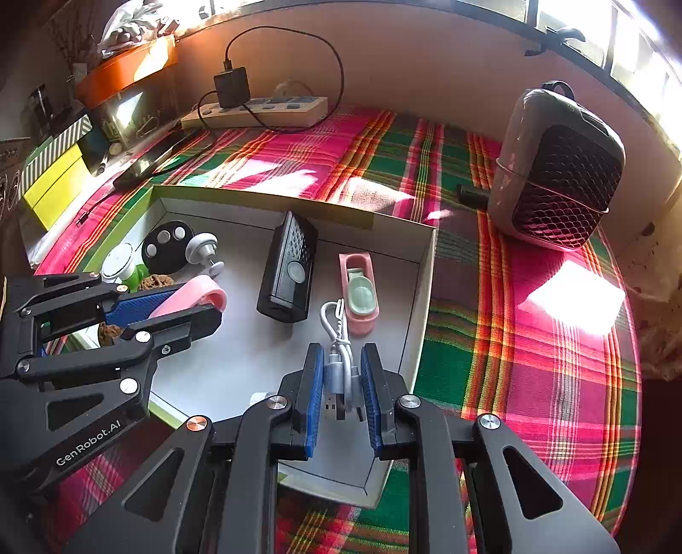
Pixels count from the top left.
Query: In a mirror-image copy of this picture, where would the pink clip at (361, 326) be relative to the small heater at (541, 208): left or right?
Result: Right
Query: If a reach ended at the black remote at (287, 275) instead of the small heater at (541, 208), which way must the arm go to fix it, left or right?
Result: Right
Query: Moving the power strip at (297, 110) and the black remote at (287, 275) only sideways so that one eclipses the other as seen from the camera, which does the eclipsing, the power strip at (297, 110) or the black remote at (287, 275)?
Result: The black remote
Query: With y measured downward from the top of the image, whose center has the higher y number, the black remote at (287, 275) or the power strip at (297, 110)?
Result: The black remote
